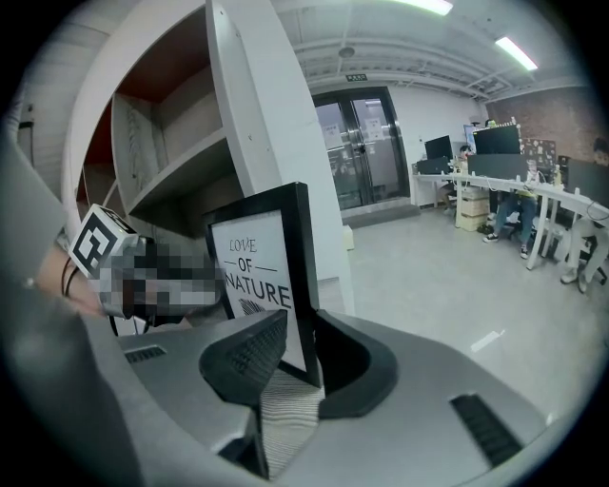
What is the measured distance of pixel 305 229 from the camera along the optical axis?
3.85 inches

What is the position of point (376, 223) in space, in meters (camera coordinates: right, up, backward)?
(1.310, 0.299, -2.495)

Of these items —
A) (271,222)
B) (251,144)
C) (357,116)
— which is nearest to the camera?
(271,222)

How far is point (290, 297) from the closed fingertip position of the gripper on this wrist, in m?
0.009

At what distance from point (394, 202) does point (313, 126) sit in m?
3.046

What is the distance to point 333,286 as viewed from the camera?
0.287 metres

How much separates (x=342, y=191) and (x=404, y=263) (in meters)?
1.810

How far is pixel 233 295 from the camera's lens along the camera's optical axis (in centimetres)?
14.4

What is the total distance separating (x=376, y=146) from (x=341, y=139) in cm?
69.6

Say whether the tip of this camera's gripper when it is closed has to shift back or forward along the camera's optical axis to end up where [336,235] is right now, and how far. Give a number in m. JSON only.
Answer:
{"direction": "forward", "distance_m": 0.166}

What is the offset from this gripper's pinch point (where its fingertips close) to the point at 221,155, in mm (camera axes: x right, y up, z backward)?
(-93, 152, -35)

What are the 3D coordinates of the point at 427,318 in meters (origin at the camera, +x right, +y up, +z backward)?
(0.957, -0.622, -0.835)

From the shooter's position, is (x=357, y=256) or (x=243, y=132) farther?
(x=357, y=256)

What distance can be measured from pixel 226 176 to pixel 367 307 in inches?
52.47

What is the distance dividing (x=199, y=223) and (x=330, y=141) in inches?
112.24

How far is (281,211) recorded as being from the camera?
0.099m

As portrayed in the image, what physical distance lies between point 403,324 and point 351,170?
2.581 meters

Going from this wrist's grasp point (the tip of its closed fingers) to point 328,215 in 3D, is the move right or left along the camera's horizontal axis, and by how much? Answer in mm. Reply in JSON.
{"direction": "right", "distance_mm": 49}

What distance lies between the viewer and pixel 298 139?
0.696ft

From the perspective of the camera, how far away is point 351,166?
2.507 m

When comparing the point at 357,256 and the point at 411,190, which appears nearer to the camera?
the point at 357,256

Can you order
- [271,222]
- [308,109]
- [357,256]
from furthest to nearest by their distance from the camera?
[357,256], [308,109], [271,222]

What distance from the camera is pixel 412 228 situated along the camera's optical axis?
6.546ft

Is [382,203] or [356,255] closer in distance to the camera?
[356,255]

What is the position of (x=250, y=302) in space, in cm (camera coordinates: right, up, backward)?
(-5.5, -6.4, -13.2)

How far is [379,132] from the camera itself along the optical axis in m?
2.193

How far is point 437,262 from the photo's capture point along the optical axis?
4.165 ft
